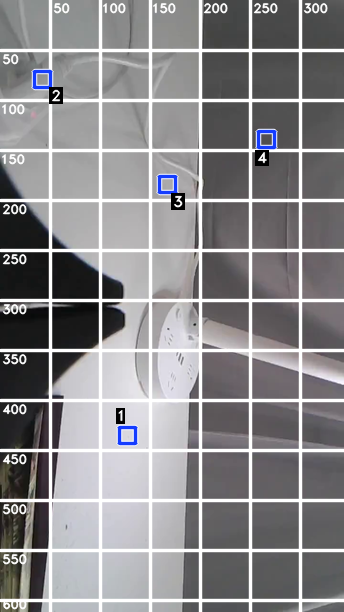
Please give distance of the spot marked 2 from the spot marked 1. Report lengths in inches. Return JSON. {"estimate_in": 15.9}
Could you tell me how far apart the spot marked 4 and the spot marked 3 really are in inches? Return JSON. {"estimate_in": 37.1}
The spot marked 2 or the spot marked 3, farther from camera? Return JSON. {"estimate": "spot marked 3"}
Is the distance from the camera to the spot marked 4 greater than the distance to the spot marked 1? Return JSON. {"estimate": true}
